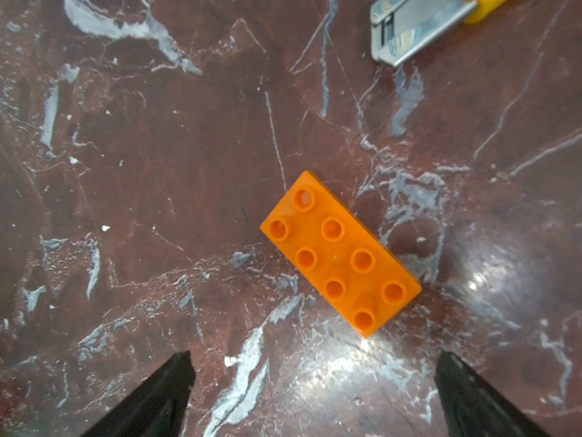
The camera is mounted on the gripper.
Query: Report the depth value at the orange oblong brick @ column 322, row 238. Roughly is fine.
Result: 102 millimetres
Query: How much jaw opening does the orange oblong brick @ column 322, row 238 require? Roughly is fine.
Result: 31 millimetres
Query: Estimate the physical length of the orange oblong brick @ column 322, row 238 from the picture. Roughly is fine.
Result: 62 millimetres
